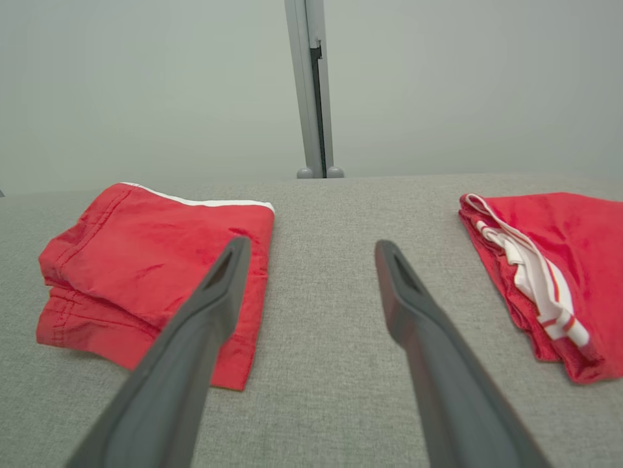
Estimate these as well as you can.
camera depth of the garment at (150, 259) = 244 millimeters
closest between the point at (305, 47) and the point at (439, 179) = The point at (439, 179)
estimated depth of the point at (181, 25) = 593 millimeters
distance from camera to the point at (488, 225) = 274 millimeters
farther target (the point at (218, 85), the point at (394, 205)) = The point at (218, 85)
